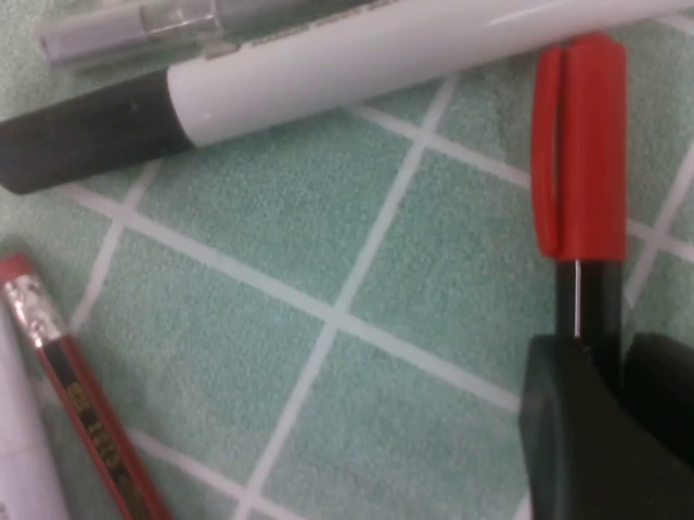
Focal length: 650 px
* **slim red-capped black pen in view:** yes
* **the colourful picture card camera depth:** not visible
